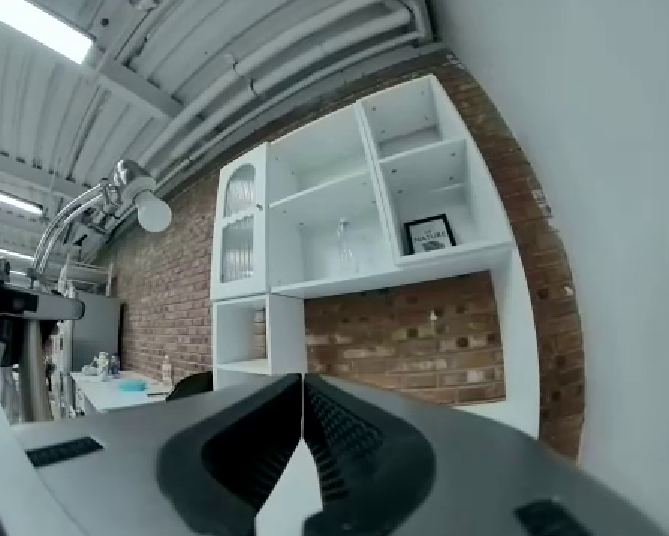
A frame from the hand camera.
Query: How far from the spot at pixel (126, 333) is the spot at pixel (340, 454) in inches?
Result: 104.6 in
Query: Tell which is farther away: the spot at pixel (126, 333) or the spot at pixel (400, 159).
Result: The spot at pixel (126, 333)
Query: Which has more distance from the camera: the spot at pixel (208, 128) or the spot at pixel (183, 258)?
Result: The spot at pixel (183, 258)
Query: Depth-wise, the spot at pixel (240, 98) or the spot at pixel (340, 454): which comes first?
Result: The spot at pixel (340, 454)
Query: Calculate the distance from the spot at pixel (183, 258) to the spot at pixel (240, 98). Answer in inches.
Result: 46.2 in
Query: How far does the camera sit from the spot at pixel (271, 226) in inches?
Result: 30.8 in
